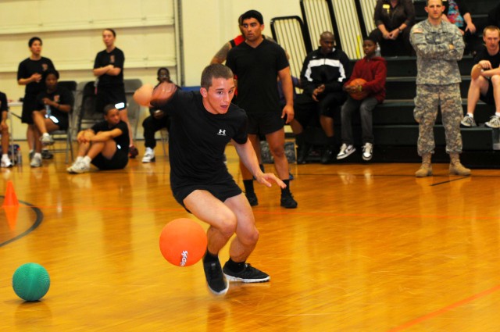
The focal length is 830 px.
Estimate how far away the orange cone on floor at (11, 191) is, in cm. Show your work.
Edge pixels: (11, 180), (7, 206)
True size ≈ 30.2 cm
Size in the image = sqrt((11 - 7)^2 + (206 - 180)^2) = 26 px
Depth = focal length * true size / size in the image = 830 * 30.2 / 26 = 964.1 cm
